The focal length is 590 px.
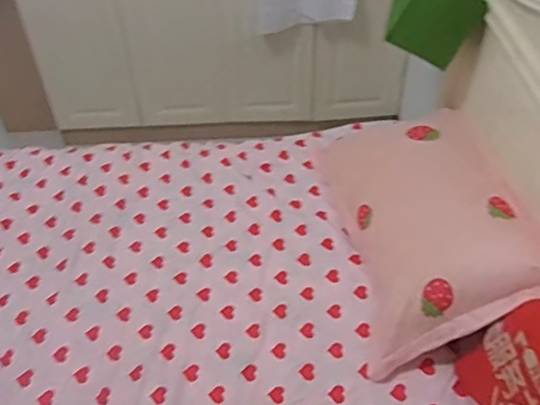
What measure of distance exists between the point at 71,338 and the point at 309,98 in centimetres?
151.4

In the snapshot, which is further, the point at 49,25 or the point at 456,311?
the point at 49,25

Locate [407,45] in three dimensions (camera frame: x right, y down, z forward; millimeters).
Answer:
(345, -395, 1498)

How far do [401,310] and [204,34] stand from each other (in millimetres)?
1451

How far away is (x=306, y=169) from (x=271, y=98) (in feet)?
2.78

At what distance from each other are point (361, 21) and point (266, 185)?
942 millimetres

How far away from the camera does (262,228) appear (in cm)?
153.7

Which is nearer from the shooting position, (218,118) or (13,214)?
(13,214)

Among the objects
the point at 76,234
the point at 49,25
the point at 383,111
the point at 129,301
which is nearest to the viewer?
the point at 129,301

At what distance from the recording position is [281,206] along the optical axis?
5.230 ft

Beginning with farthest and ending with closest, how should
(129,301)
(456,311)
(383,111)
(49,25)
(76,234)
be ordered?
1. (383,111)
2. (49,25)
3. (76,234)
4. (129,301)
5. (456,311)

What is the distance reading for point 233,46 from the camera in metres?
2.33

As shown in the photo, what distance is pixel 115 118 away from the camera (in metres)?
2.52

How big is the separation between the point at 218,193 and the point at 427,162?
0.56 metres

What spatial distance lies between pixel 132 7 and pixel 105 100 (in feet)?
1.42

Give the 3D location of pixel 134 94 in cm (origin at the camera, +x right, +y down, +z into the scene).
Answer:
(-56.5, -45.1, 244.4)

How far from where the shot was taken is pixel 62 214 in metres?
1.56

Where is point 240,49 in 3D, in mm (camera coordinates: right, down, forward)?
(-117, -607, 2335)

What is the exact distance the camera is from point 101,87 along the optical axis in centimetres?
242.0

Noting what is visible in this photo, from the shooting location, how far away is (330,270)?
1.43 m

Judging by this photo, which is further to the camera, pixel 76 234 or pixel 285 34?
pixel 285 34

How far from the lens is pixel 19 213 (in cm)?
156.1

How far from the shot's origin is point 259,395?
1201mm
